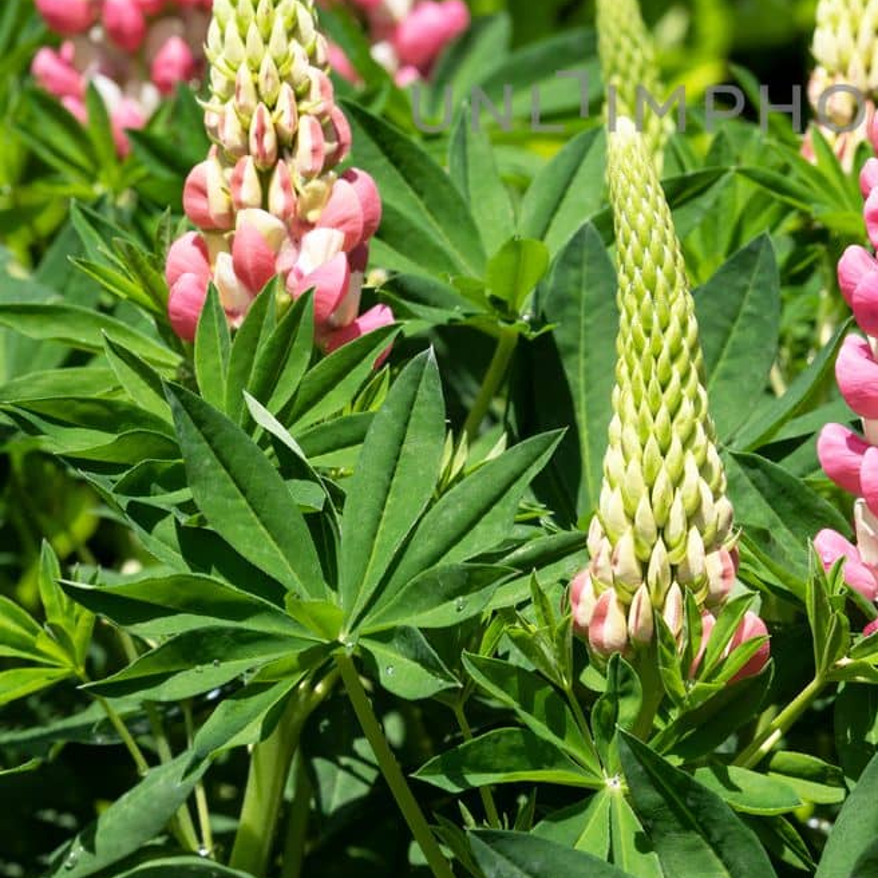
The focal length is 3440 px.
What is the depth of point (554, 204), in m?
0.920
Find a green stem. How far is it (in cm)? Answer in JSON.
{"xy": [246, 861], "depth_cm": 80.5}
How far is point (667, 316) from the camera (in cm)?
73.9
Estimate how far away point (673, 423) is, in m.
0.742
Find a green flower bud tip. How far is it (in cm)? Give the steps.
Pixel: (653, 434)
Opposite edges: (624, 118), (649, 640)
Size in pixels = sqrt((649 - 624)^2 + (640 - 118)^2) = 523 px
Real size ≈ 11.3 cm
Depth = focal length * real size / size in pixels = 3440 * 11.3 / 523 = 74.3 cm
